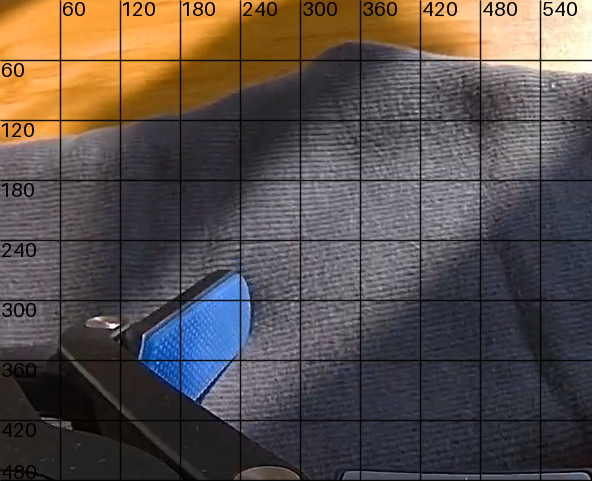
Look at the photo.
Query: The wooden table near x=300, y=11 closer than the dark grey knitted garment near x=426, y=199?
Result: nope
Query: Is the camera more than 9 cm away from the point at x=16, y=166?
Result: yep
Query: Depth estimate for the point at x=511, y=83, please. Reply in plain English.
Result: 19.0 cm or so.
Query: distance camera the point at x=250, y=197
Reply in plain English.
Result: Roughly 18.0 cm from the viewpoint.
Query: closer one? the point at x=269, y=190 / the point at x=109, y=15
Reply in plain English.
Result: The point at x=269, y=190 is closer.
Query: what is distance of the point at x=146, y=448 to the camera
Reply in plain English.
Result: It's about 8.3 cm away.
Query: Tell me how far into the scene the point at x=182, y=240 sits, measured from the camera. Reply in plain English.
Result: Looks like 17.5 cm.
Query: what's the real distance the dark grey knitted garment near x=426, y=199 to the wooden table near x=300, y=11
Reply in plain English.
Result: That's roughly 13.2 cm.
